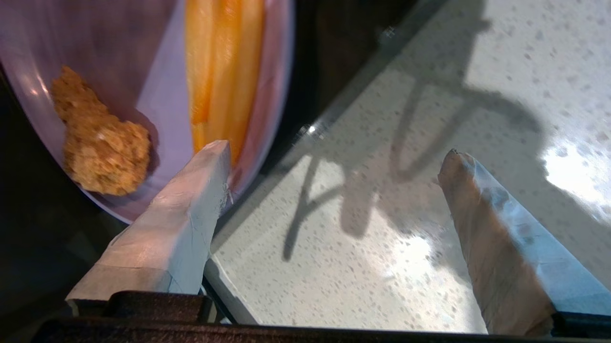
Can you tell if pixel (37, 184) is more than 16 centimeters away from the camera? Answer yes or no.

yes

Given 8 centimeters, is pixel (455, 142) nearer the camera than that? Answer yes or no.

no

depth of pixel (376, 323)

It's 20.7 centimeters away.

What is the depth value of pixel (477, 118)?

14.7 centimeters or so.

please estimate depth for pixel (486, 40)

Somewhere near 13.7 centimeters.

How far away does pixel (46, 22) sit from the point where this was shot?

The camera is 17.7 centimeters from pixel (46, 22).

